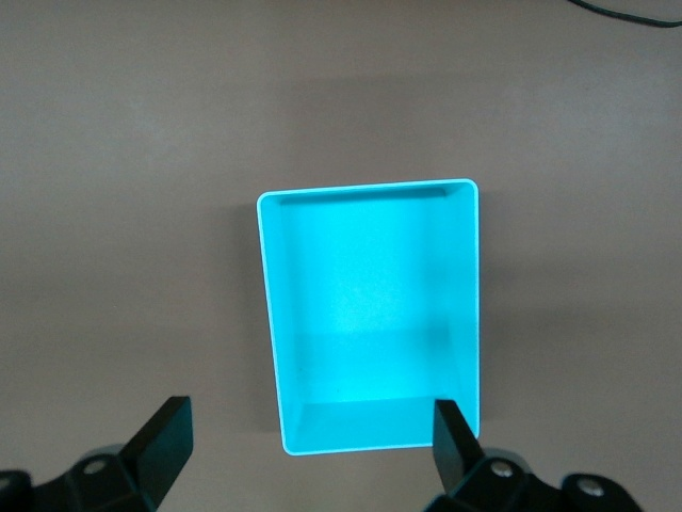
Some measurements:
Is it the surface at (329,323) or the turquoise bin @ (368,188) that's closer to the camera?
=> the turquoise bin @ (368,188)
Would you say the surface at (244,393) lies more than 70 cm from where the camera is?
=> no
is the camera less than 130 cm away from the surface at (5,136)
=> yes
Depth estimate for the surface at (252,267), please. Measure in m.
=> ~0.548 m
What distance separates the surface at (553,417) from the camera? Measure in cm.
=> ~58.2 cm
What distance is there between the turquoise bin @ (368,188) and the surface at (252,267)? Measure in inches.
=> ~7.6 in
